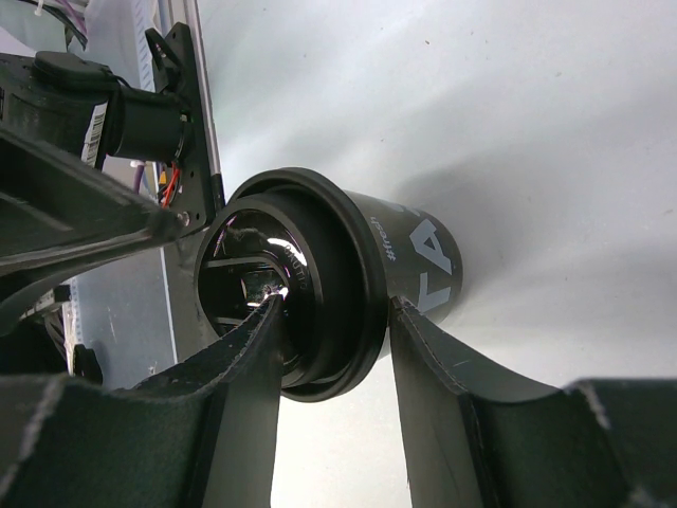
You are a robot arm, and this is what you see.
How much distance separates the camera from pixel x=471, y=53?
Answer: 210 millimeters
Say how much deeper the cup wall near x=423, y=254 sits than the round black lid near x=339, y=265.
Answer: 42 millimeters
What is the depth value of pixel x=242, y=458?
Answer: 77 millimeters
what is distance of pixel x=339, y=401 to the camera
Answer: 278 millimeters
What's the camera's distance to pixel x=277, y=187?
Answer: 163 millimeters
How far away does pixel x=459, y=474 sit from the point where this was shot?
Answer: 65 millimeters
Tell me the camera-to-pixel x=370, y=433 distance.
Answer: 260 millimeters
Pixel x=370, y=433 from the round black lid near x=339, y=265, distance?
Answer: 164 millimeters
